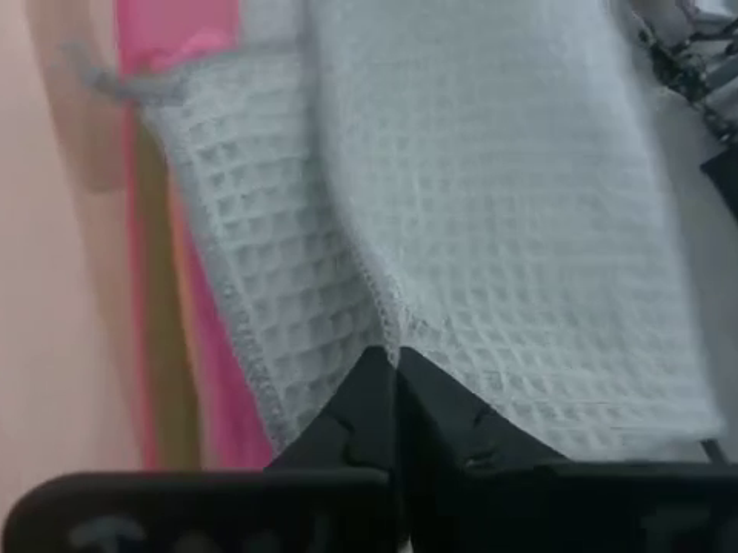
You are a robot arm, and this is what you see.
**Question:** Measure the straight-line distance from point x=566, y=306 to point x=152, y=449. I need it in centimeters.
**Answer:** 15.6 centimeters

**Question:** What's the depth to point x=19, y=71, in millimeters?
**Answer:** 214 millimeters

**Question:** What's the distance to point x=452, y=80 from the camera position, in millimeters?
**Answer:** 172 millimeters

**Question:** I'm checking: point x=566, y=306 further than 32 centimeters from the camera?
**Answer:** No

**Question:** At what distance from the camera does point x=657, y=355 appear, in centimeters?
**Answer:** 16.0 centimeters

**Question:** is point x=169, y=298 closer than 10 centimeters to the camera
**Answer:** No

